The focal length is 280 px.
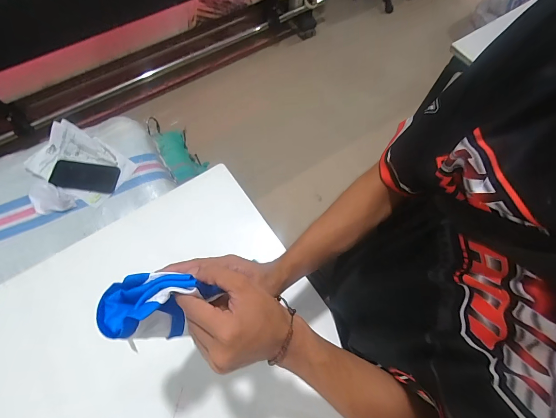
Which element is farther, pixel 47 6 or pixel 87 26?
pixel 87 26

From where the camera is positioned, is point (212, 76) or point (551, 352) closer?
point (551, 352)

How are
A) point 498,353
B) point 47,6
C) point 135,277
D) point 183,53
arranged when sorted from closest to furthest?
1. point 498,353
2. point 135,277
3. point 47,6
4. point 183,53

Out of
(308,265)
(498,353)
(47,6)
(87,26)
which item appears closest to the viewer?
(498,353)

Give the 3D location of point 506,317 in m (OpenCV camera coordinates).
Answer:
(0.155, 0.073, 0.191)

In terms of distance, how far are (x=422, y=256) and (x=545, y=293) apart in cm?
11.8

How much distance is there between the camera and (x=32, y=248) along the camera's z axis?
2.293 ft

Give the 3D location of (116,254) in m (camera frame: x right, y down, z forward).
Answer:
(-0.375, 0.104, 0.647)

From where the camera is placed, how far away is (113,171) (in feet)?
2.546

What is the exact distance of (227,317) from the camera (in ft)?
0.858

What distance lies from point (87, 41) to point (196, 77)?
2.356ft

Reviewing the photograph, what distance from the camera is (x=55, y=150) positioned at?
0.800 meters

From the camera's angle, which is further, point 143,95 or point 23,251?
point 143,95

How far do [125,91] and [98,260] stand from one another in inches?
61.71

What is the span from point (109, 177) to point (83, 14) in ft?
3.868

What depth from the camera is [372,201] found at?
41.4 cm

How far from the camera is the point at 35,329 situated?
58.7 centimetres

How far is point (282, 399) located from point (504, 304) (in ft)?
1.487

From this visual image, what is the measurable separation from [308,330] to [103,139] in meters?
0.903

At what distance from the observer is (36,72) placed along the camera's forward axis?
57.60 inches

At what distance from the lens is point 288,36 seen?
2102 millimetres

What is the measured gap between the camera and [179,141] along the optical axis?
1.293m

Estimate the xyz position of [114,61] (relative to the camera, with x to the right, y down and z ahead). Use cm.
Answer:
(-94.4, -85.1, 161.4)
